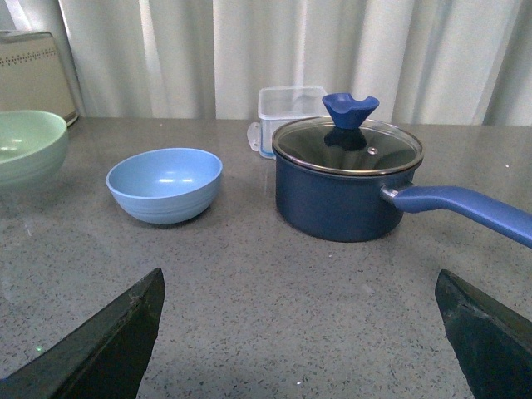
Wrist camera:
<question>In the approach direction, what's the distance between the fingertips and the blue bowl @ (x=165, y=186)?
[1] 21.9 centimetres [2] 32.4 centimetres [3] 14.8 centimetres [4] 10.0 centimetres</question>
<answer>2</answer>
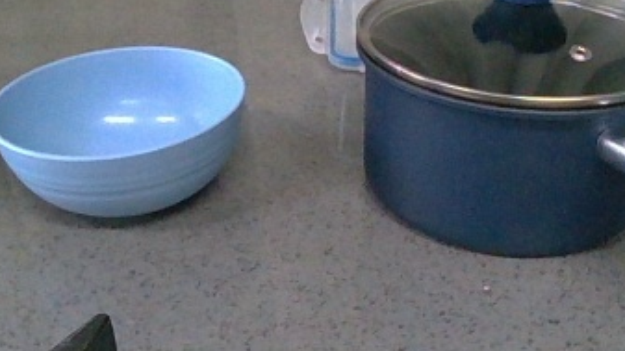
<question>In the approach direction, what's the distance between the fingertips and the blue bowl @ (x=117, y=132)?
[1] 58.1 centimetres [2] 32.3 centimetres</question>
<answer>2</answer>
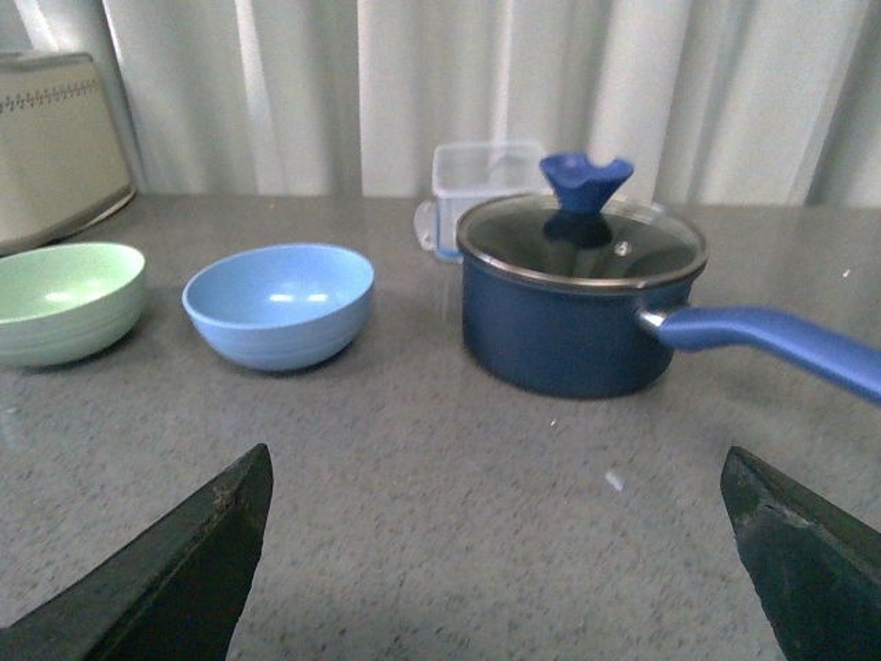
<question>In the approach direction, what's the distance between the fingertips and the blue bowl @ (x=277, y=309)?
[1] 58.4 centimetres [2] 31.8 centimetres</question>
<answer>2</answer>
